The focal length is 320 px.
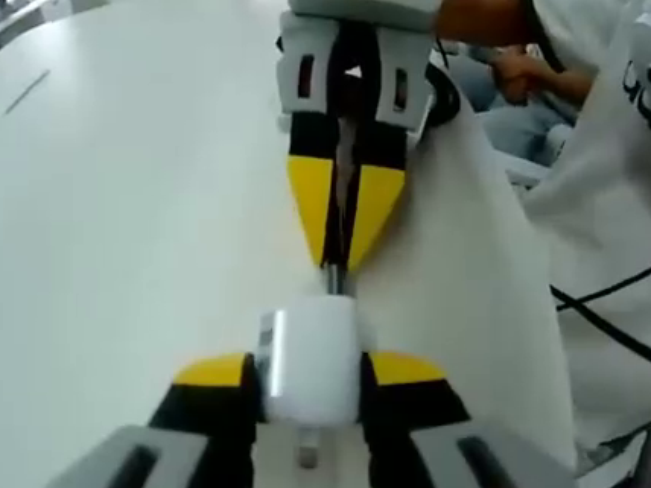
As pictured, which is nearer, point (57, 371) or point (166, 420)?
point (166, 420)

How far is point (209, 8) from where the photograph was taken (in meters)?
0.421

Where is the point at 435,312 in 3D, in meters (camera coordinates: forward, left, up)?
(0.152, -0.055, -0.035)

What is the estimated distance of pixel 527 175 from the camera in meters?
0.493

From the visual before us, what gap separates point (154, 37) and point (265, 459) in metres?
0.502

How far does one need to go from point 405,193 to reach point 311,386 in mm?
137

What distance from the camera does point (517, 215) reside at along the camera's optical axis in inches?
7.55

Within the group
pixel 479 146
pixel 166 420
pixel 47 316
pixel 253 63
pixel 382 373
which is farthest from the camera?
pixel 253 63

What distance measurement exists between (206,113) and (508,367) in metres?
0.273

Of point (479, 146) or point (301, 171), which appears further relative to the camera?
point (479, 146)

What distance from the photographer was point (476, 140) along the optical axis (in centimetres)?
23.4

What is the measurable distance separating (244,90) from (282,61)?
0.129 m

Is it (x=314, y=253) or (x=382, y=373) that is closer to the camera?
(x=382, y=373)

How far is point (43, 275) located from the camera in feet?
0.463

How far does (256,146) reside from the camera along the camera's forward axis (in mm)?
212

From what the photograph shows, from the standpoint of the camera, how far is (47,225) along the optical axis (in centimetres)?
16.1

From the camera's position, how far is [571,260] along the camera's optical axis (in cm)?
27.5

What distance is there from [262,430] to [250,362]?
0.041m

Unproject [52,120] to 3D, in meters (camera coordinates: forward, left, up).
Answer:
(0.227, 0.288, 0.121)

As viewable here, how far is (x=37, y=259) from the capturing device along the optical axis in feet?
0.479

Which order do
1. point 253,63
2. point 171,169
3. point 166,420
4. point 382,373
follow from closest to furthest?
point 166,420, point 382,373, point 171,169, point 253,63

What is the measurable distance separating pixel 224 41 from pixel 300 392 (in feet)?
1.274

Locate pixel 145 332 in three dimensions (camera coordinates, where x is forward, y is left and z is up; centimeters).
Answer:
(13.5, 8.7, -4.6)
